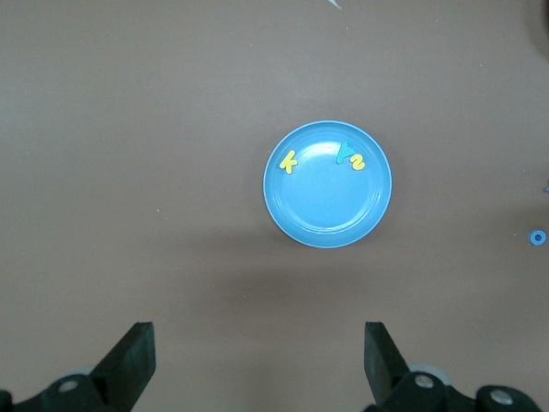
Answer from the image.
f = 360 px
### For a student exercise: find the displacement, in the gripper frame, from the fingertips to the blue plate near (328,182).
0.081 m to the right, 0.047 m up and 0.404 m forward

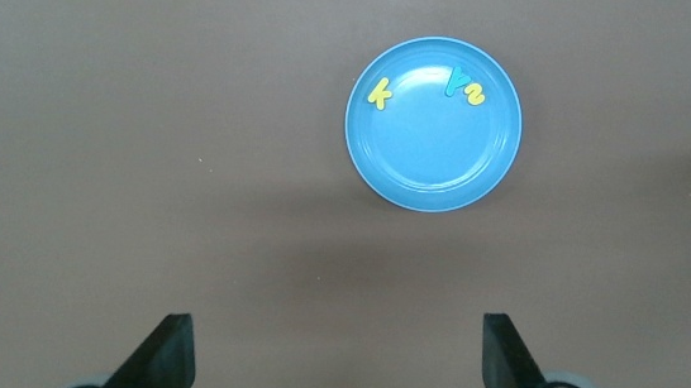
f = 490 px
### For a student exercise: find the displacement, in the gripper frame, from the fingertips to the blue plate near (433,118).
0.081 m to the right, 0.051 m up and 0.404 m forward

